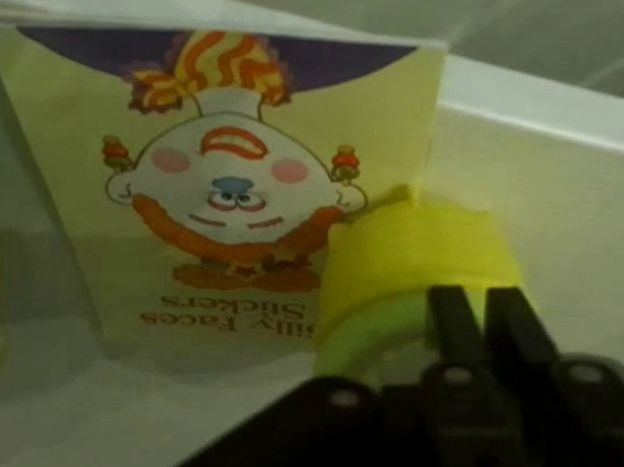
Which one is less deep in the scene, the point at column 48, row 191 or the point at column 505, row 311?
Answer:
the point at column 505, row 311
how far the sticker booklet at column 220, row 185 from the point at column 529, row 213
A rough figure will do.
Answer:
around 9 centimetres
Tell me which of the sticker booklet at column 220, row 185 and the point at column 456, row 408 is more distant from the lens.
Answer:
the sticker booklet at column 220, row 185
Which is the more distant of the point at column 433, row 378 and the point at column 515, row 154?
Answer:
the point at column 515, row 154
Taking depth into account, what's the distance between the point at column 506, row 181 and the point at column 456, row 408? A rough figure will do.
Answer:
around 11 centimetres
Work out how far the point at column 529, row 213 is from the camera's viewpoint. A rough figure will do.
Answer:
around 22 centimetres
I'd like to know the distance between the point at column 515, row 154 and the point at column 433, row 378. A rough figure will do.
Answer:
around 9 centimetres
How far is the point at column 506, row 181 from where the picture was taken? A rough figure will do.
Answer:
around 21 centimetres
